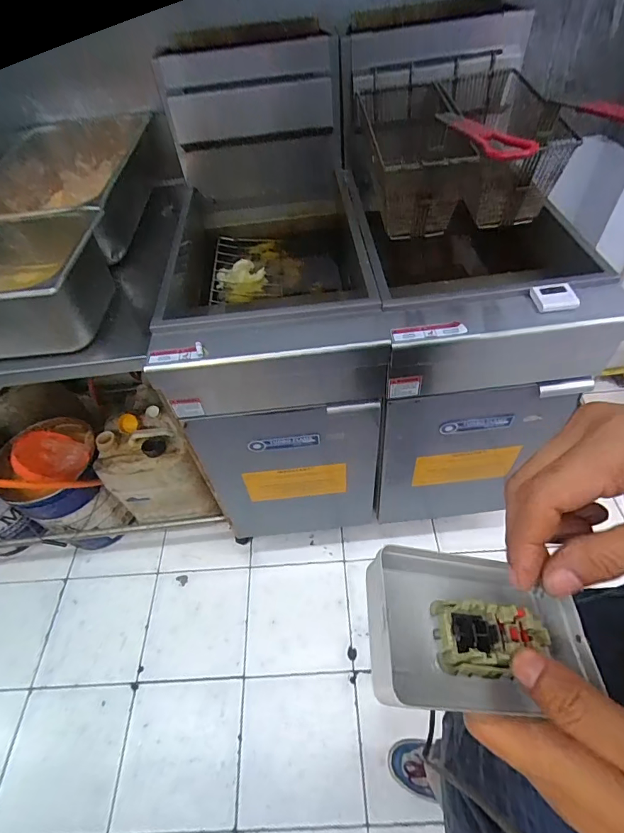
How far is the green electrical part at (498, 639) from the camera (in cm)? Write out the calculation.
Edges: (433, 639), (550, 639)
Actual size ≈ 5.3 cm
Size in the image = 550 - 433 = 117 px
Focal length ≈ 420 px
Depth = focal length × actual size / size in the image = 420 × 5.3 / 117 = 19.0 cm
